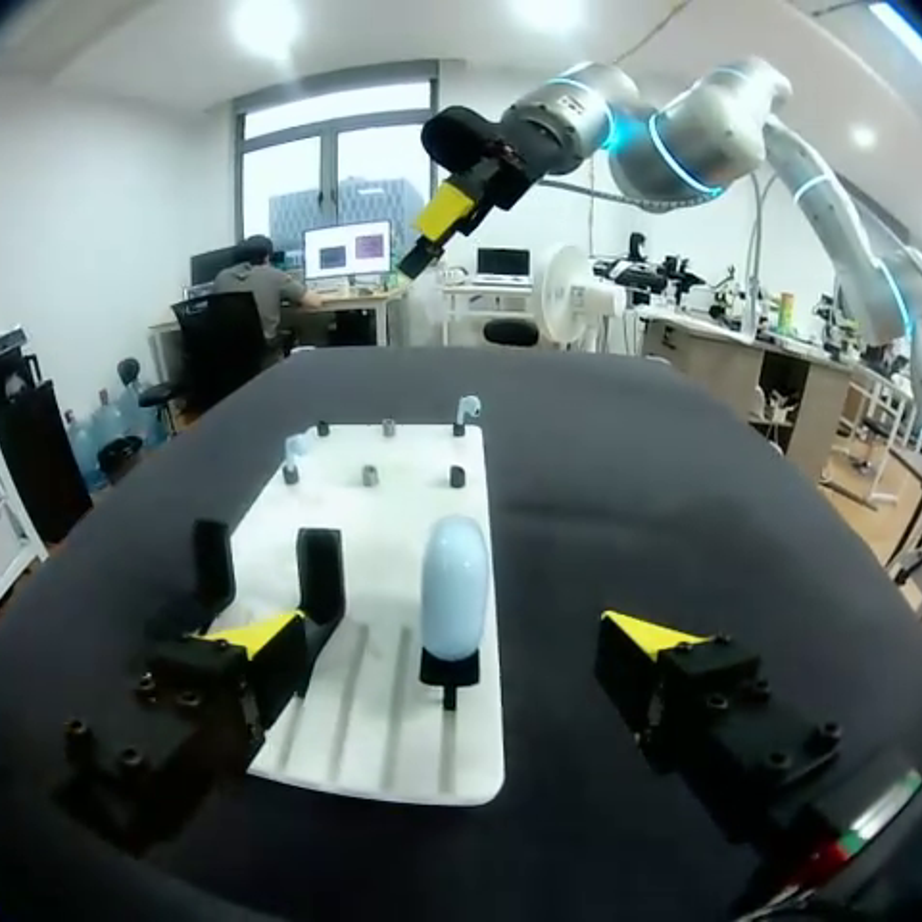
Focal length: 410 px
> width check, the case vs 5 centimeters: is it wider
no
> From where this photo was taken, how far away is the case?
12.6 centimeters
